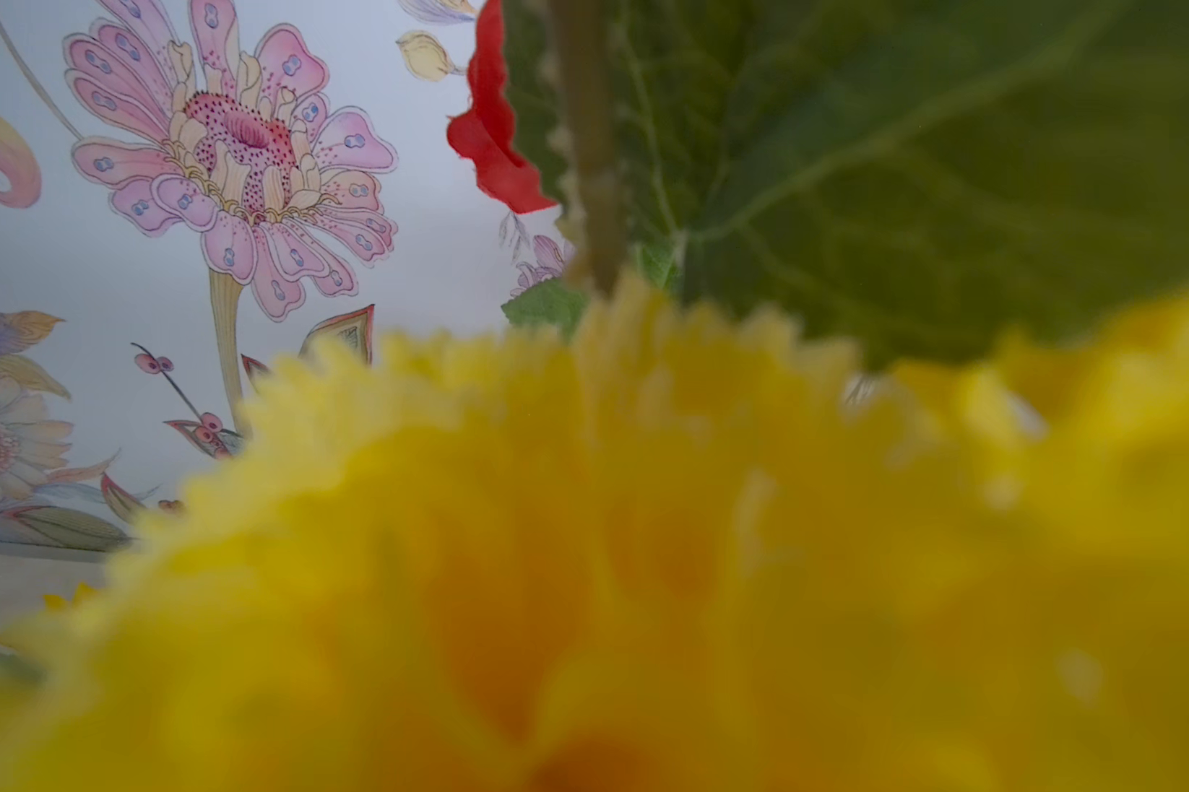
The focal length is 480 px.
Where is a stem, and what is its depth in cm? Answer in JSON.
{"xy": [225, 290], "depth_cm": 29.3}
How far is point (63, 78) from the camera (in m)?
0.236
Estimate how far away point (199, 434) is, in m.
0.335
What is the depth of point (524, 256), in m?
0.307
